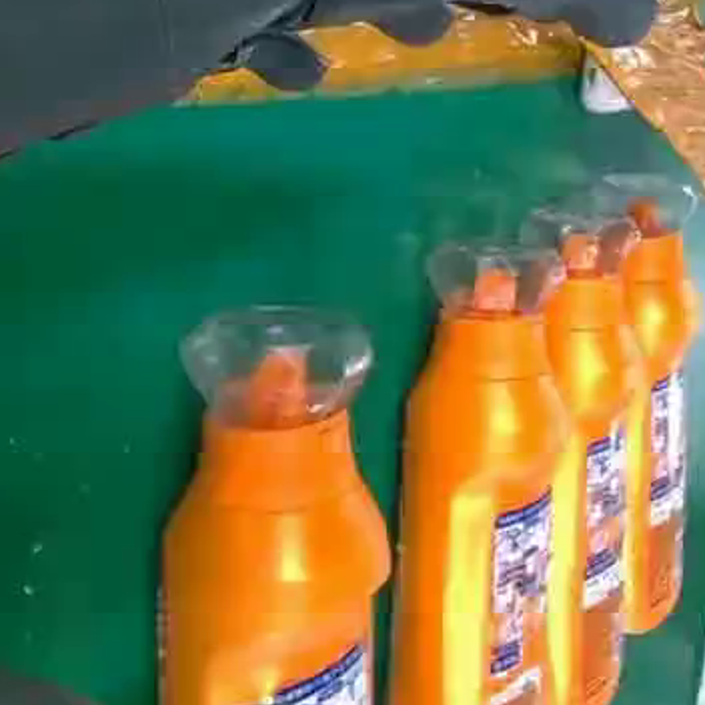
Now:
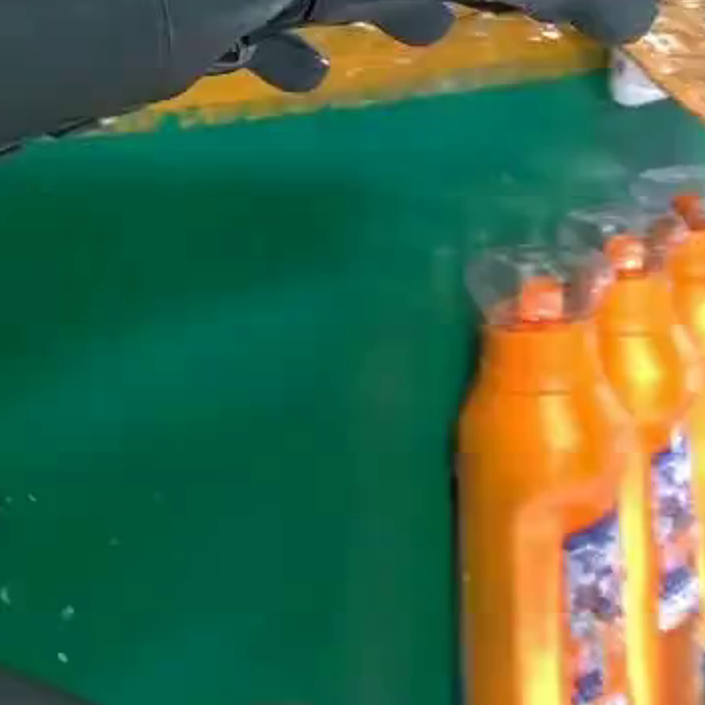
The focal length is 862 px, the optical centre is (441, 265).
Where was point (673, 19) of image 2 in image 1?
[646, 34]
